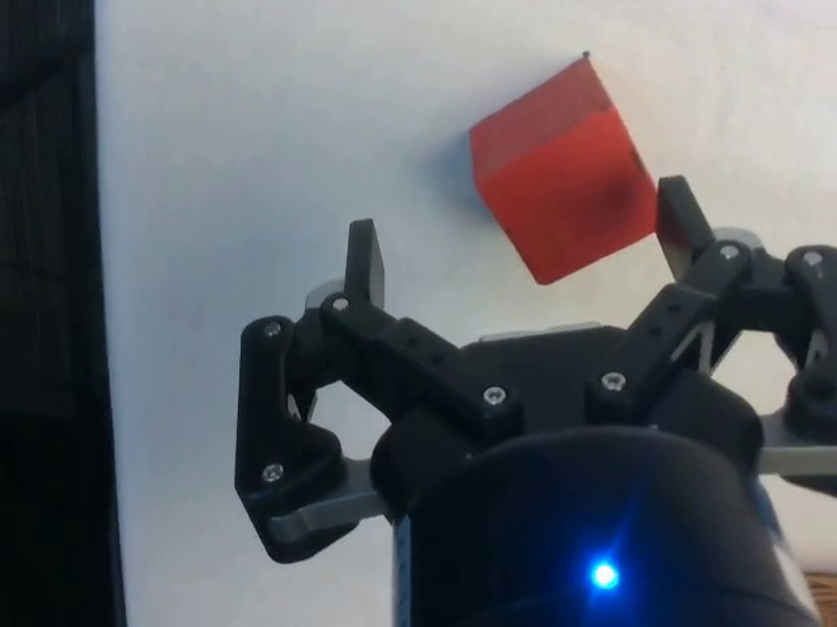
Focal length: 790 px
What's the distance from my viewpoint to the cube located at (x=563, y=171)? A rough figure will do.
About 0.25 m
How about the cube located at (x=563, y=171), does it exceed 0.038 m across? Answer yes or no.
Yes
